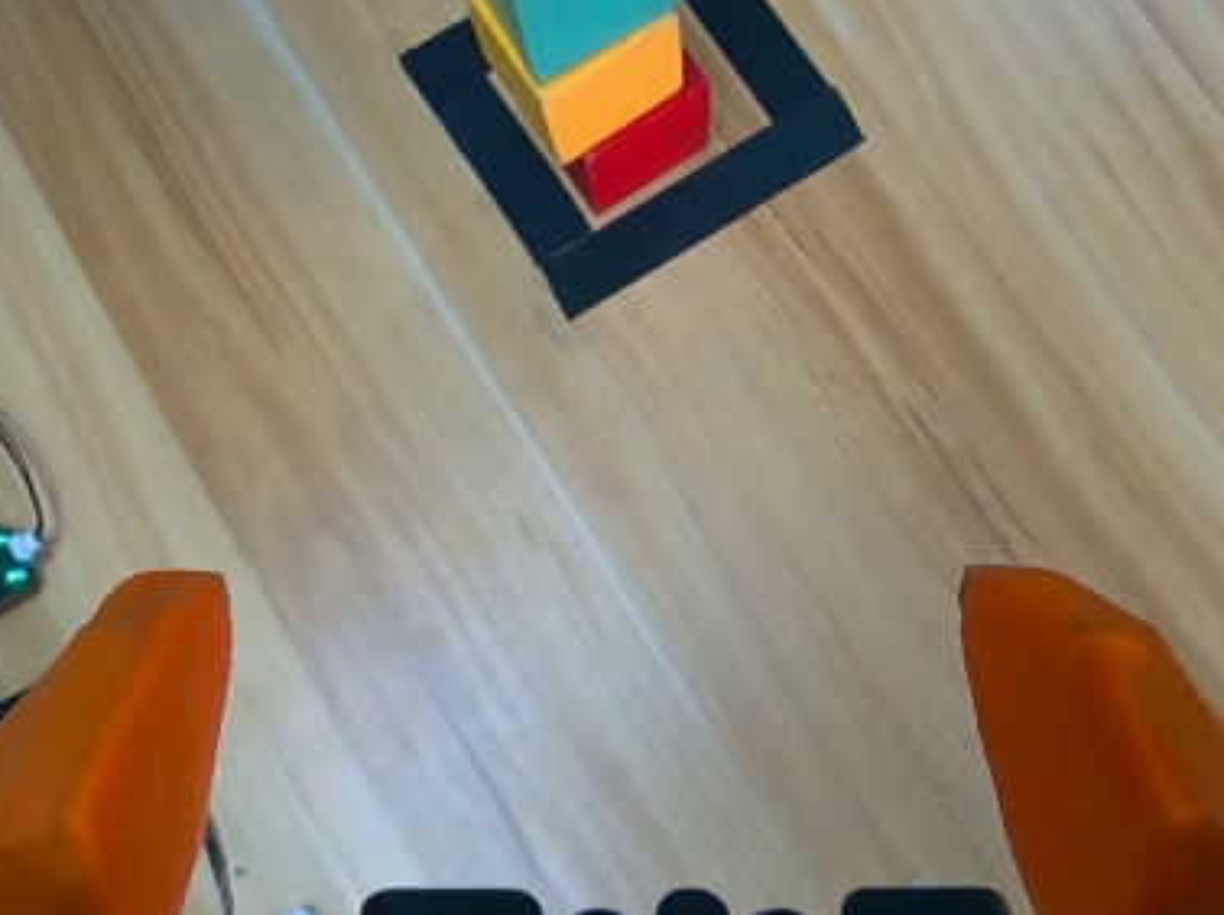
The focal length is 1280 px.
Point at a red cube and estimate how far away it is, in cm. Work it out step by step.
Position in the image: (667, 134)
Opposite edges: (589, 201), (710, 83)
Apparent size = sqrt((710 - 589)^2 + (201 - 83)^2) = 169 px
Physical size: about 4.7 cm
Distance = focal length * physical size / apparent size = 1280 * 4.7 / 169 = 35.6 cm
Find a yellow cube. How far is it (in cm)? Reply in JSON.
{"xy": [582, 108], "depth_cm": 32.4}
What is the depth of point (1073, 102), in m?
0.368
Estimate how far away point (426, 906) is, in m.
0.083
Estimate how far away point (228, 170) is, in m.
0.395
